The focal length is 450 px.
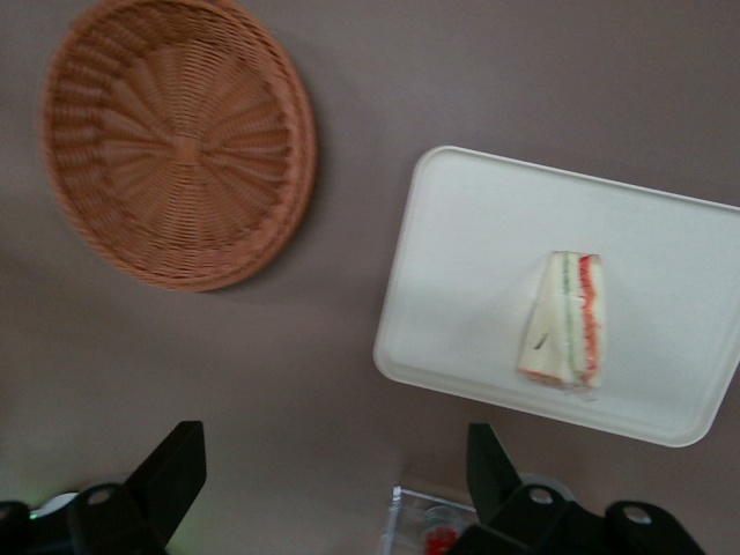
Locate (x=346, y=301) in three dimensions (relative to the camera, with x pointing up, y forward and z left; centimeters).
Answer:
(-2.0, 51.6, 3.1)

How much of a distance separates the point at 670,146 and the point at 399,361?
14.06 inches

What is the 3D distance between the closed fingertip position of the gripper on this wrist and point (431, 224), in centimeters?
34.9

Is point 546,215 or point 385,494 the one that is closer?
point 546,215

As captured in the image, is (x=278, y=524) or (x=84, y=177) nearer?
(x=84, y=177)

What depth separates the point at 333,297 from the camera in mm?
516

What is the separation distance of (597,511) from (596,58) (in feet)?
1.618

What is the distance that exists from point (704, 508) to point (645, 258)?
0.308 m

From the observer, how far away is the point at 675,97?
43.3 cm

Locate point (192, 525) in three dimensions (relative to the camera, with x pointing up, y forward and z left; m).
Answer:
(-0.332, 0.611, 0.248)

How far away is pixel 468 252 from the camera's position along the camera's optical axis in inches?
19.14

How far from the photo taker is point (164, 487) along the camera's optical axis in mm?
119

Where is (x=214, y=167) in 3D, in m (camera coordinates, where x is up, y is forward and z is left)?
(0.126, 0.483, 0.171)

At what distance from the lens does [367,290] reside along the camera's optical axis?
510 mm

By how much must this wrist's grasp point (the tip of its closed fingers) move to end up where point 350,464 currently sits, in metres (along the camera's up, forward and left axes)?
(-0.174, 0.398, 0.016)

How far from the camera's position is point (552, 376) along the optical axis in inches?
18.26

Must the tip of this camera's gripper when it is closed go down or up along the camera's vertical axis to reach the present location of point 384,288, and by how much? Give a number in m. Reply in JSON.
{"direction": "up", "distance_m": 0.047}

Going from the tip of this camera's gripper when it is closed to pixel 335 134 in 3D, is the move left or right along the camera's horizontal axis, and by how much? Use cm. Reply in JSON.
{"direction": "left", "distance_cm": 2.7}

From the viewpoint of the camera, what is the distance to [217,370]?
55.5 cm

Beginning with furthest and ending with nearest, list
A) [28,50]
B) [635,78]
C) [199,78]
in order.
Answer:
1. [28,50]
2. [199,78]
3. [635,78]

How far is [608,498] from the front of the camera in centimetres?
53.1

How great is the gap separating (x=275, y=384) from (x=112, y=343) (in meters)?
0.216

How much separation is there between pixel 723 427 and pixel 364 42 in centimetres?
56.9

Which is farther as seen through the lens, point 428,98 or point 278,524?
point 278,524

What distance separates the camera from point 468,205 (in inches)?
18.71

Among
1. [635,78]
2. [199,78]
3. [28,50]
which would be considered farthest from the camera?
[28,50]

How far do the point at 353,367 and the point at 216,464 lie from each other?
0.766ft
